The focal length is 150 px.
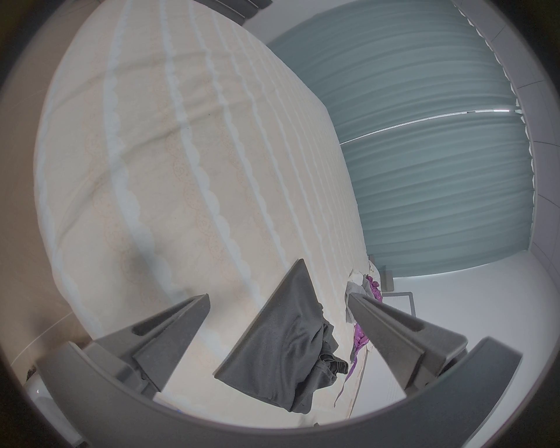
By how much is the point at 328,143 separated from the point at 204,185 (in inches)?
30.33

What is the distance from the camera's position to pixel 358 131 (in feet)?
4.088

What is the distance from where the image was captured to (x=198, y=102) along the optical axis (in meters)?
0.144

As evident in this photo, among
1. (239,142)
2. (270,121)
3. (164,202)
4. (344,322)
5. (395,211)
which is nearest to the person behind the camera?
(164,202)

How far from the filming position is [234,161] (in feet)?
0.611

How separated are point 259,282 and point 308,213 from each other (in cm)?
20.6

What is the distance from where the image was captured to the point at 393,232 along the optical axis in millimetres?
1431

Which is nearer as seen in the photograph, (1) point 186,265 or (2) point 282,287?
(1) point 186,265

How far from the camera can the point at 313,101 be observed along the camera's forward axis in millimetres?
722

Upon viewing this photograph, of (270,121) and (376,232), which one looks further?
(376,232)

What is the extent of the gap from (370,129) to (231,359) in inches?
69.55

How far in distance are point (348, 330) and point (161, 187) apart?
73.5 centimetres

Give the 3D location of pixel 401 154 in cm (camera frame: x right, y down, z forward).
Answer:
(115.9, -67.0, 112.1)

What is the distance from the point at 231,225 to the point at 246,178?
7.2 centimetres

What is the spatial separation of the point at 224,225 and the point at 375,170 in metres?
1.630

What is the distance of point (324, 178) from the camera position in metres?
0.498

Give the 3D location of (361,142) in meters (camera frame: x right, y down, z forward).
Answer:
(0.808, -0.808, 1.277)

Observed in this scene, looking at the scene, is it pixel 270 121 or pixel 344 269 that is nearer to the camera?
pixel 270 121

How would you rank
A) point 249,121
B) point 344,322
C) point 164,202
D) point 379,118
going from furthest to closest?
1. point 379,118
2. point 344,322
3. point 249,121
4. point 164,202

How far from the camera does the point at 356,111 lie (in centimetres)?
117.2

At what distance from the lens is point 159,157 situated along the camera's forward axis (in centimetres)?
10.9

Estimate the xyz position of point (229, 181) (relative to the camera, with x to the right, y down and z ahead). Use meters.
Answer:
(-0.061, -0.053, 0.177)

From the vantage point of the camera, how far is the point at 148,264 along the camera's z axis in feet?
0.304
